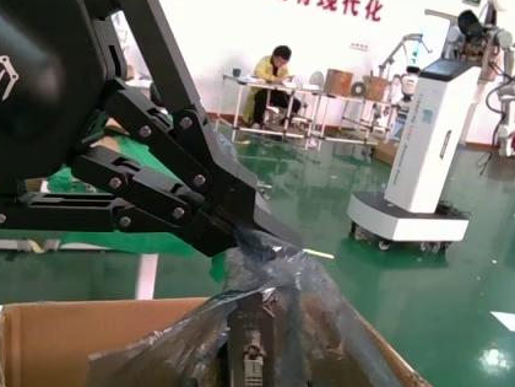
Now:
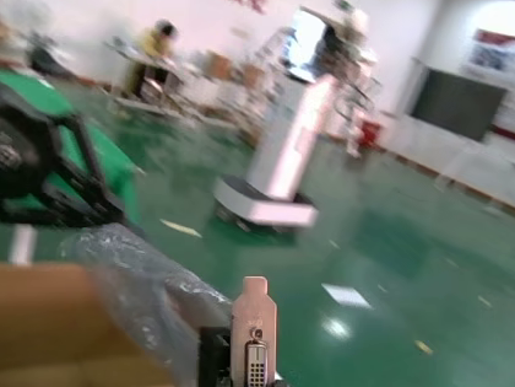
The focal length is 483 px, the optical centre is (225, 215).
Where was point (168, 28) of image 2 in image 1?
[286, 53]
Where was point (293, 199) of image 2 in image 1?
[442, 213]
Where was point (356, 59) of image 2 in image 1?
[508, 45]
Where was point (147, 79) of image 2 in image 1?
[269, 106]
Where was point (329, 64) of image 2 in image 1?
[474, 56]
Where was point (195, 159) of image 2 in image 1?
[323, 180]
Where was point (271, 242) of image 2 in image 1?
[419, 263]
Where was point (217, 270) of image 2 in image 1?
[360, 299]
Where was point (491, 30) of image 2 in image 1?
out of view
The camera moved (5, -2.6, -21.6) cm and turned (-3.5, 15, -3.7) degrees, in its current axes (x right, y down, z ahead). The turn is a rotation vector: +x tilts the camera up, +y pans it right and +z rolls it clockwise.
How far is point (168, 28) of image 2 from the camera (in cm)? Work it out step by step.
In image 1: (286, 53)
Lens distortion: small
Corrected for the turn = (286, 53) rotated by (3.5, -15, 3.7) degrees = (170, 20)
Shift in y = 20 - 28 = -8 px, too small to triangulate
Estimated depth ~ 584.3 cm
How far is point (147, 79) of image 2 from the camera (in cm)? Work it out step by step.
In image 1: (269, 106)
Lens distortion: small
Corrected for the turn = (269, 106) rotated by (3.5, -15, 3.7) degrees = (150, 72)
Shift in y = 72 - 79 = -7 px, too small to triangulate
Estimated depth ~ 593.7 cm
